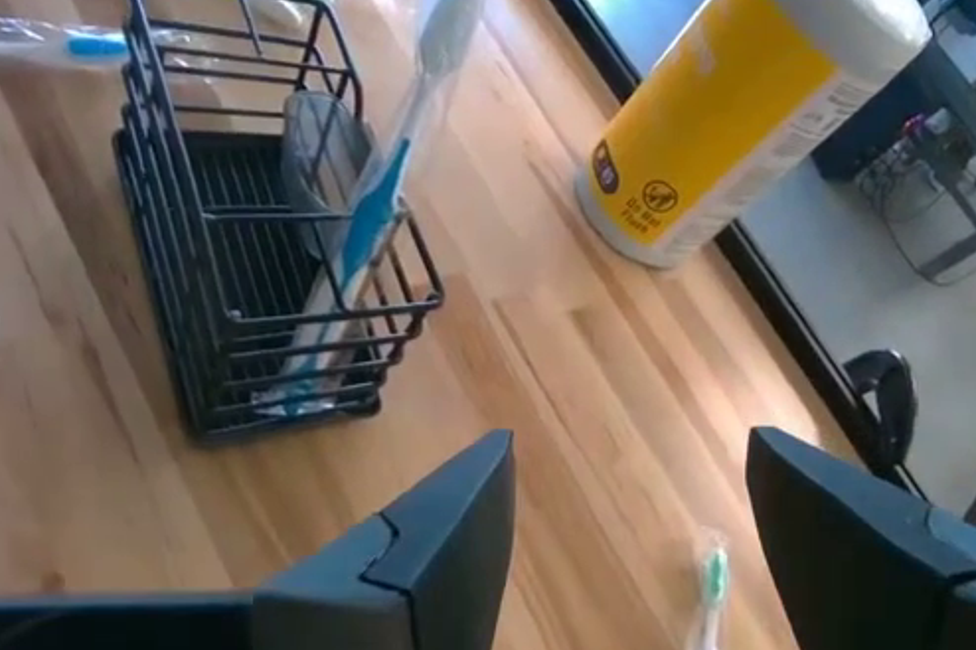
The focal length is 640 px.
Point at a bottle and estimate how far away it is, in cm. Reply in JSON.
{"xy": [787, 54], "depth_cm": 32.6}
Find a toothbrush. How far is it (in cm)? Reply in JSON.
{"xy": [453, 18], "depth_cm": 18.6}
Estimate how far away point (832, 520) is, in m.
0.077
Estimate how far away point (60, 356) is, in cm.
23.8
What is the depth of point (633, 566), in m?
0.330
